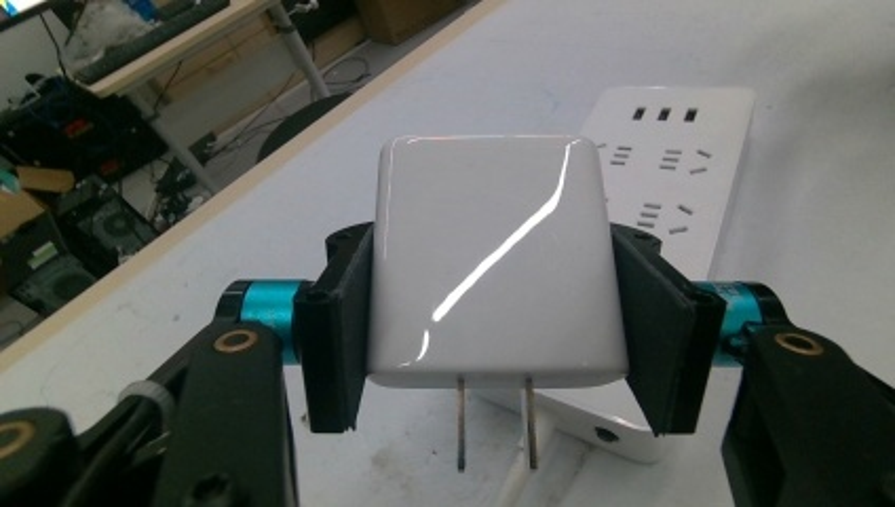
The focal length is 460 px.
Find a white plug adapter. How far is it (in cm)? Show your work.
Location: (499, 311)
Endpoints: (374, 261), (613, 261)
Size in the image = 613 - 374 = 239 px
Physical size ≈ 4.8 cm
Distance from the camera = focal length × physical size / size in the image = 460 × 4.8 / 239 = 9.2 cm
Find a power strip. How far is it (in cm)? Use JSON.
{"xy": [665, 132], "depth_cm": 25.1}
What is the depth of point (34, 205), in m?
1.83
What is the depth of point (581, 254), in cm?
9.1
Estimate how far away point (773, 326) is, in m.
0.07
